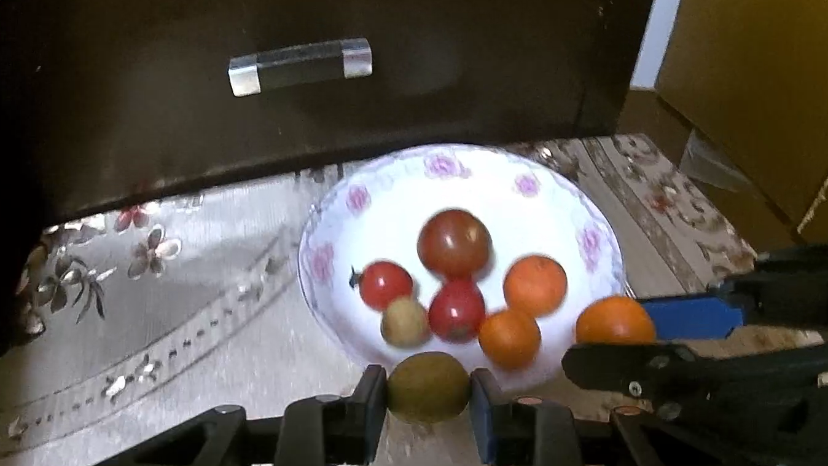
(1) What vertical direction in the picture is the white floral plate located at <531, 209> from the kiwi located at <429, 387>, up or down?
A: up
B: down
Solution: A
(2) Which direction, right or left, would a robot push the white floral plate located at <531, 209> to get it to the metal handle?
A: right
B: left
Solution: B
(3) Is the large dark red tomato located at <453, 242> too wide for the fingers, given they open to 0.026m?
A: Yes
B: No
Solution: A
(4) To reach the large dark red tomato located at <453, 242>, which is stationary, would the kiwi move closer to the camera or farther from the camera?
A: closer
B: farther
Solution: B
